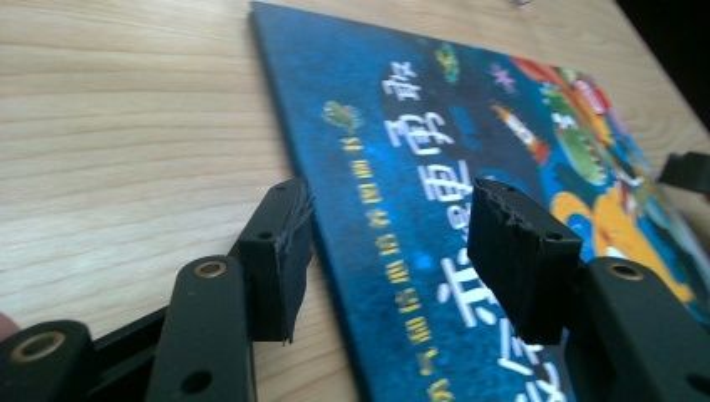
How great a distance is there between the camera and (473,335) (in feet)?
0.372

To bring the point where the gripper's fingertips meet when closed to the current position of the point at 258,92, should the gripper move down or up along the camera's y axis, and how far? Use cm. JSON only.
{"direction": "up", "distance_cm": 4.0}

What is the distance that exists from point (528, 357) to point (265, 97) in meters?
0.127

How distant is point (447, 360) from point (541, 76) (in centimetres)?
22.7

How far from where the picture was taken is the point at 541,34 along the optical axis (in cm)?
31.2

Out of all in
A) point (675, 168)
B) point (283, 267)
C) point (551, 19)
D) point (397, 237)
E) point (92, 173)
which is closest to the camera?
point (283, 267)

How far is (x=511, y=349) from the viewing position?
4.73 inches

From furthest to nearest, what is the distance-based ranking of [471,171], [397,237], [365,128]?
1. [471,171]
2. [365,128]
3. [397,237]

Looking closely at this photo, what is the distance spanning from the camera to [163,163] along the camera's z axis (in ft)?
0.338

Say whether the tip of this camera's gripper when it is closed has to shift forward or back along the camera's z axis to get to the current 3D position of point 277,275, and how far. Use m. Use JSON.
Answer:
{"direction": "back", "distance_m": 0.042}

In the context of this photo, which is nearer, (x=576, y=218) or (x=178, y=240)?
(x=178, y=240)

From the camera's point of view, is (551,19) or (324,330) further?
(551,19)

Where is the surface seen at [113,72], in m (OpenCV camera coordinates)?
(-0.072, -0.038, 0.107)

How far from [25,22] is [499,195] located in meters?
0.137

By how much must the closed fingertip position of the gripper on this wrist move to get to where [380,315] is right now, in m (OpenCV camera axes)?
(-0.003, 0.030, -0.011)

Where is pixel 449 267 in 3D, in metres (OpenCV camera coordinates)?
(0.032, 0.023, 0.125)

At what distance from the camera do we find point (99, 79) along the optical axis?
0.342 feet

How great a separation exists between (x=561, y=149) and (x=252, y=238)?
0.213m

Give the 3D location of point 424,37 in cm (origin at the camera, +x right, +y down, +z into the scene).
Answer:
(3.8, -9.0, 20.0)

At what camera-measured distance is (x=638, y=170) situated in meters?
0.267

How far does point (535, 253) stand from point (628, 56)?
0.491 m

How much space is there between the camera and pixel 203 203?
10.4cm

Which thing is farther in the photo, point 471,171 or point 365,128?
point 471,171

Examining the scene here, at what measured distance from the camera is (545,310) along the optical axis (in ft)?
0.246

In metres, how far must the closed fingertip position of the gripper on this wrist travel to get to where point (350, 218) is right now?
0.012

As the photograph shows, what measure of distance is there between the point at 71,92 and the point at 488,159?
6.43 inches

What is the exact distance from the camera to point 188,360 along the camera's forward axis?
4.7 centimetres
